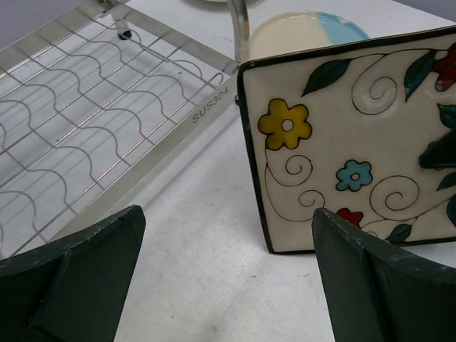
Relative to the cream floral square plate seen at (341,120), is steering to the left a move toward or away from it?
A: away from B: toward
A: away from

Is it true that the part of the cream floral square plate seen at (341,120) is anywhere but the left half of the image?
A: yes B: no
A: yes

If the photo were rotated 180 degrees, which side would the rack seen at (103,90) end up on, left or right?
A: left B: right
B: right

